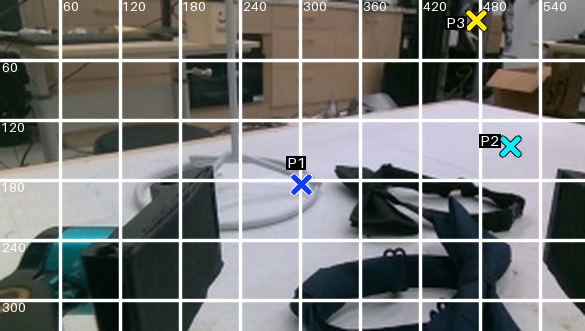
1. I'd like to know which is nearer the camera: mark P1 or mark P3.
mark P1
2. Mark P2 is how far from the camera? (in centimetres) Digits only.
47
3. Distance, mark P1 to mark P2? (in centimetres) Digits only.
27
